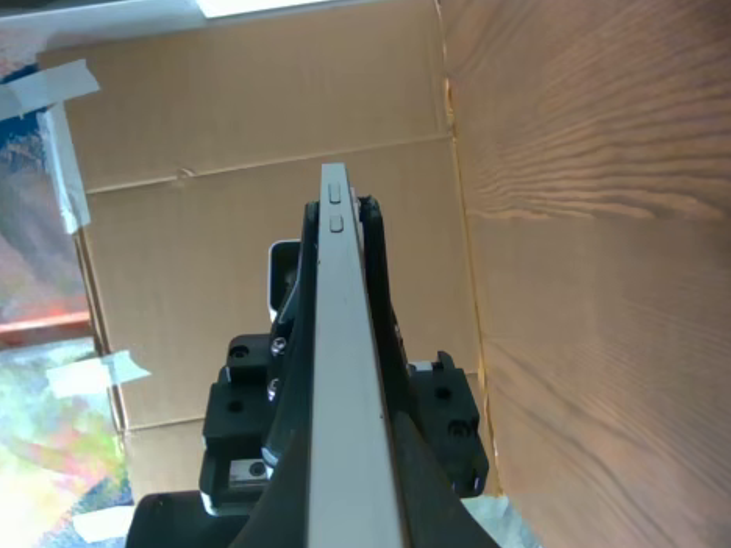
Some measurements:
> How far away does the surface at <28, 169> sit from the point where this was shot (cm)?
76.2 centimeters
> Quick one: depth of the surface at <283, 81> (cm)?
75.3 centimeters
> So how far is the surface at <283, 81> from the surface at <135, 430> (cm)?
60.6 centimeters
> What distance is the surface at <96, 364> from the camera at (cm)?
82.5 centimeters
